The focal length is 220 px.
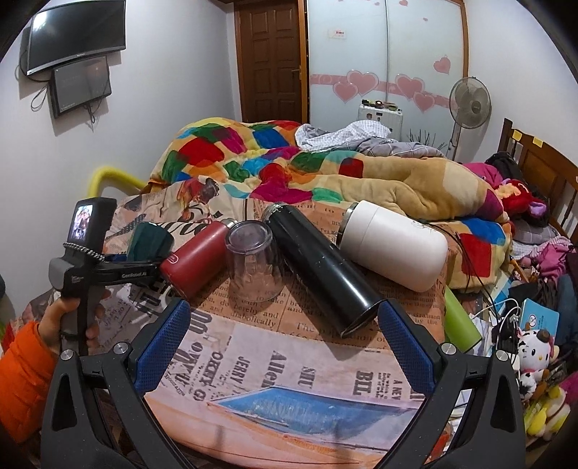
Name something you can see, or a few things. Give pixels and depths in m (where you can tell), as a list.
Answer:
- upside-down clear glass (253, 263)
- colourful quilt (289, 162): 0.769 m
- white flask (394, 245): 0.235 m
- black flask (322, 267): 0.235 m

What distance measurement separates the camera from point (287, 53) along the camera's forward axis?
6.324ft

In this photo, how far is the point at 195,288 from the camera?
262mm

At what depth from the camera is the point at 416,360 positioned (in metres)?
0.070

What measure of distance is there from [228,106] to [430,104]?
2.282 m

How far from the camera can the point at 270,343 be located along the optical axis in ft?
0.763

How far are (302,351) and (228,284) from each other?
13.5 centimetres

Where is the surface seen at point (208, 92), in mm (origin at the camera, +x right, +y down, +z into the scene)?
(-787, -1564, 1928)

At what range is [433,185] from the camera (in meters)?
0.501

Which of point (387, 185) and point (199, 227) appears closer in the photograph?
point (199, 227)

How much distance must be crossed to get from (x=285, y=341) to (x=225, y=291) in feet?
0.351

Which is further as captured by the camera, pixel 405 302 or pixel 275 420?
pixel 405 302

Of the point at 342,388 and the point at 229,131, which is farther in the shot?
the point at 229,131

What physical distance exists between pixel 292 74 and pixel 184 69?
49.45 inches

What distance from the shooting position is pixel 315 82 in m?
1.651

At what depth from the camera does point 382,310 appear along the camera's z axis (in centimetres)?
10.8

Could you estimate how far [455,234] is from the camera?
0.431 m

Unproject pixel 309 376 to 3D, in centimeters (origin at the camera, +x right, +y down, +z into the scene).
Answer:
(2.9, 14.4, 20.1)
